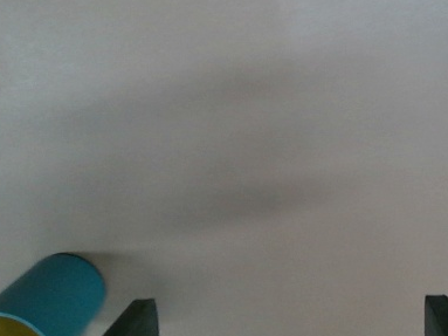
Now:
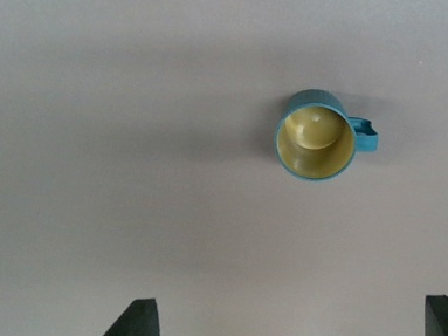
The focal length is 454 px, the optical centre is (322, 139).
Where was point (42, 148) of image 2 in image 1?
[144, 267]
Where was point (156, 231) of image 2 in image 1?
[299, 335]
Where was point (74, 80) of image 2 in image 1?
[166, 177]
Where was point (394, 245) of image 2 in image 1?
out of view
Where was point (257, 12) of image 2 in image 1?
[380, 36]
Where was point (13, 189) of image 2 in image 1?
hidden
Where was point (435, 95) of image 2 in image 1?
out of view
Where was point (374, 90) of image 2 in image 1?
out of view
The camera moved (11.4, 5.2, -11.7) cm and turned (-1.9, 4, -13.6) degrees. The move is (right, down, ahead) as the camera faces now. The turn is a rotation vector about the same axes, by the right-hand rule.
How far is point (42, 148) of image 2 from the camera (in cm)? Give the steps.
Same point in image 1: (144, 267)
Lens distortion: small
Corrected for the turn = (144, 267) rotated by (1.9, -4, 13.6) degrees = (84, 205)
Disparity in y = 205 − 148 = 57 px
Pixels from centre = 205 − 139 = 66 px
Depth = (focal length × move down − pixels from centre × move ahead) ÷ disparity = (454 × 5.2 − 66 × (-11.7)) ÷ 57 = (2360.8 − (-772.2)) ÷ 57 = 3133 ÷ 57 = 55.0 cm
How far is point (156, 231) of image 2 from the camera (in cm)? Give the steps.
Same point in image 1: (299, 335)
Lens distortion: small
Corrected for the turn = (299, 335) rotated by (1.9, -4, 13.6) degrees = (224, 305)
Disparity in y = 305 − 231 = 74 px
Pixels from centre = 305 − 139 = 166 px
Depth = (focal length × move down − pixels from centre × move ahead) ÷ disparity = (454 × 5.2 − 166 × (-11.7)) ÷ 74 = (2360.8 − (-1942.2)) ÷ 74 = 4303 ÷ 74 = 58.1 cm
